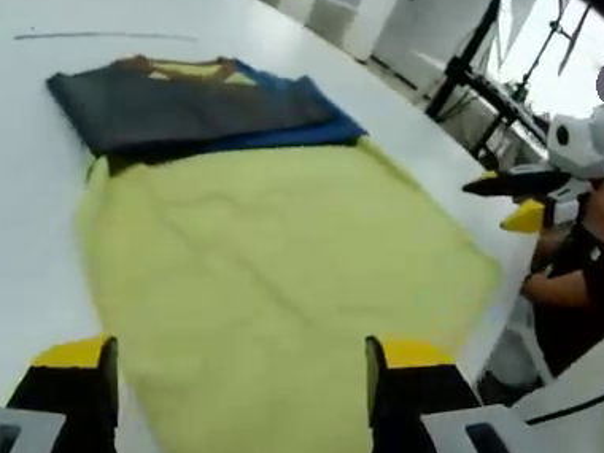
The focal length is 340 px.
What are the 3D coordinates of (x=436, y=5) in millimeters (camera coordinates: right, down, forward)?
(2003, -2915, 3663)

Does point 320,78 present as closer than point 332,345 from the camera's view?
No

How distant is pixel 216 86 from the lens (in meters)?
0.35

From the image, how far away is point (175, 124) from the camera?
265mm

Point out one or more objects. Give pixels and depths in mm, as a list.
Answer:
- flat pale yellow cloth (275, 285): 214 mm
- folded garment (196, 107): 300 mm

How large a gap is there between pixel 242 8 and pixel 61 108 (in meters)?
0.70

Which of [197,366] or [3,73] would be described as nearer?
[197,366]

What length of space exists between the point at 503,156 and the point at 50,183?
2.17 m

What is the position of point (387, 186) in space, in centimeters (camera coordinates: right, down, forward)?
(9.4, -4.2, 36.3)

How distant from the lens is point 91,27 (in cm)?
35.1

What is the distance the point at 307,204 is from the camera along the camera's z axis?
11.22 inches

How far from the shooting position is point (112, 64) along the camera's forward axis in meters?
0.29

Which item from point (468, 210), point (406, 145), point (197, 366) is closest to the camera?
point (197, 366)

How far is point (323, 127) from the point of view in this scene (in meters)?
0.38

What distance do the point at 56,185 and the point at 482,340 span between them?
0.37 meters

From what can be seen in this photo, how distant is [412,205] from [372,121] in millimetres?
183

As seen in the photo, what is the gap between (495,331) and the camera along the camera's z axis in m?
0.28

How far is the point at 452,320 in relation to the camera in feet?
0.87
